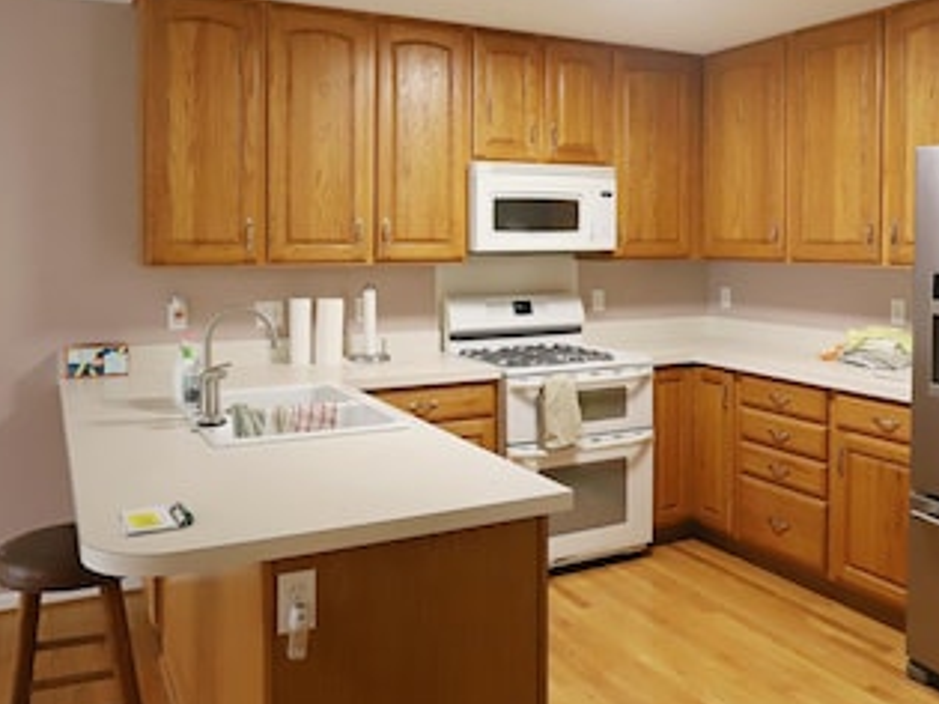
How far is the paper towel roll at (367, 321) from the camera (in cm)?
395.3
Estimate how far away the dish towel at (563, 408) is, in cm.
376.0
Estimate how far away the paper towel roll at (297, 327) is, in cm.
379.5
